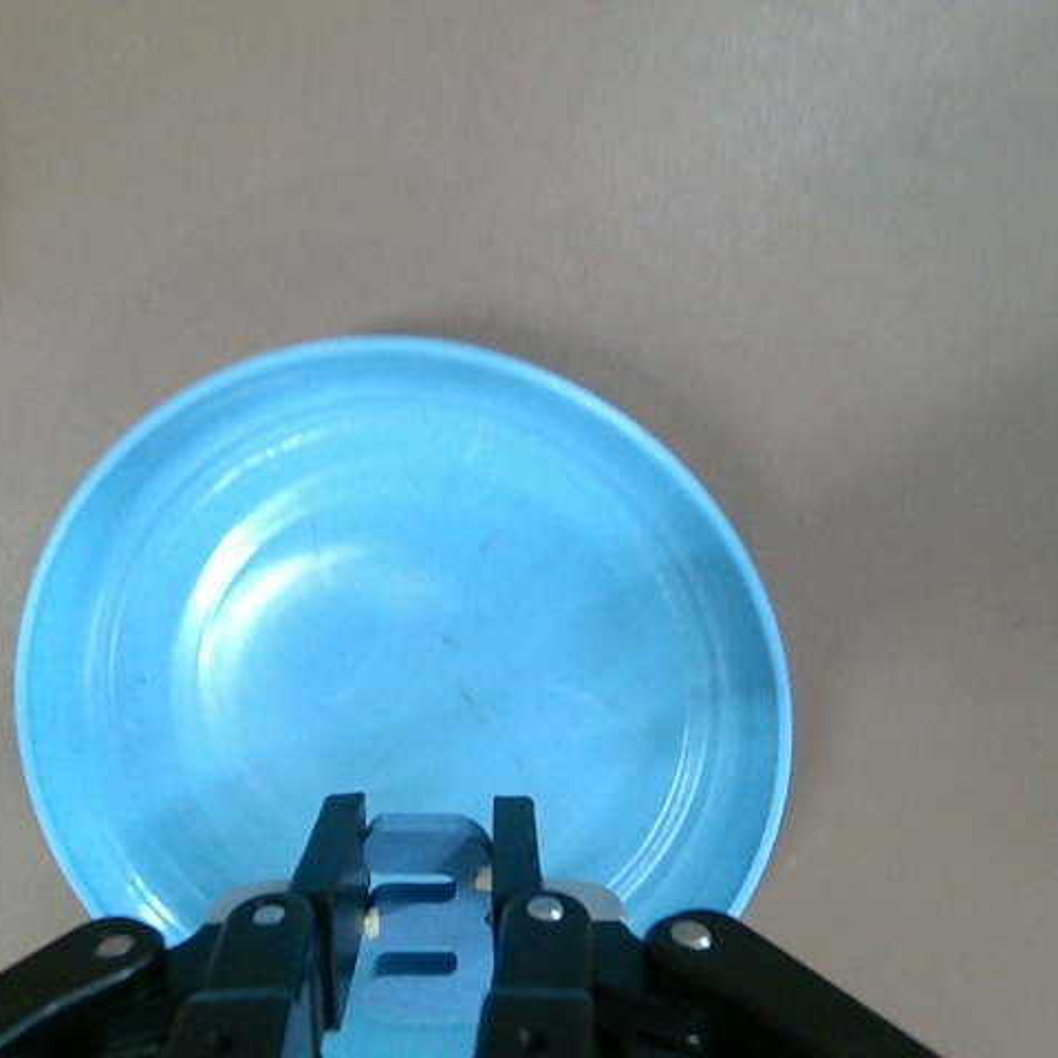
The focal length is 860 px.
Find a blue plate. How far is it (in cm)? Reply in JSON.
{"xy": [402, 571], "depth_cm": 22.7}
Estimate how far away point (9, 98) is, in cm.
22.3
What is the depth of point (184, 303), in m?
0.23
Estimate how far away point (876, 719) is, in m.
0.23
